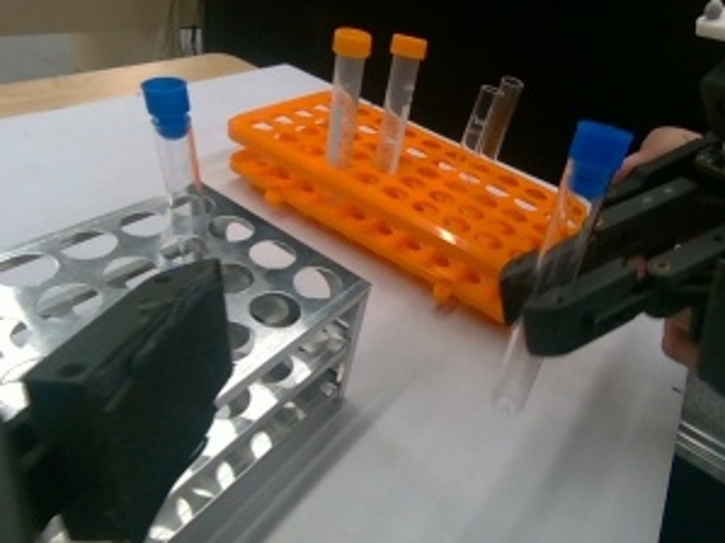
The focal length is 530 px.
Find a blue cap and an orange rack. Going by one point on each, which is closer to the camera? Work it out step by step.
Blue cap: at (166, 90), depth ≈ 19.2 cm
Orange rack: at (447, 216), depth ≈ 32.6 cm
Comparison: 19.2 < 32.6
Closer to the camera: blue cap
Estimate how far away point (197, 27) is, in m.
1.73
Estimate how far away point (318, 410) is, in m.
0.25
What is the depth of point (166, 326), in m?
0.08
